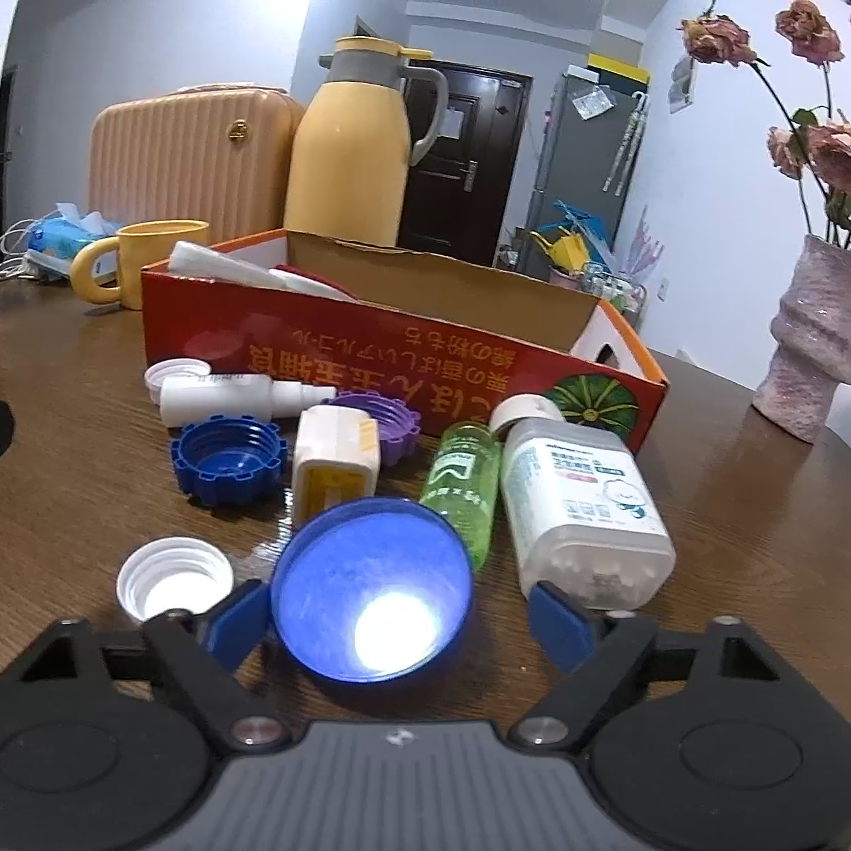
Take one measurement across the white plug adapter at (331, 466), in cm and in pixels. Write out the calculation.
True size: about 3.3 cm
Endpoints: (292, 466), (380, 466)
Size in pixels = 380 - 292 = 88 px
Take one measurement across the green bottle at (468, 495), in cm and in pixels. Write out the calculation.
True size: about 3.2 cm
Endpoints: (421, 488), (497, 500)
Size in pixels = sqrt((497 - 421)^2 + (500 - 488)^2) = 77 px
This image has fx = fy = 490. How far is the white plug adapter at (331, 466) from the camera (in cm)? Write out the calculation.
Depth = focal length * true size / size in pixels = 490 * 3.3 / 88 = 18.4 cm
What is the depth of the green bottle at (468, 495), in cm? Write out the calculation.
Depth = focal length * true size / size in pixels = 490 * 3.2 / 77 = 20.4 cm
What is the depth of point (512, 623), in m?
0.179
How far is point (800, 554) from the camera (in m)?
0.250
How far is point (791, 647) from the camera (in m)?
0.181
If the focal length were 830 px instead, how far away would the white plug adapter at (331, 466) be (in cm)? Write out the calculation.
Depth = focal length * true size / size in pixels = 830 * 3.3 / 88 = 31.1 cm
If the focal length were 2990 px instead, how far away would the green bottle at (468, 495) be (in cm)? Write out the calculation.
Depth = focal length * true size / size in pixels = 2990 * 3.2 / 77 = 124.3 cm
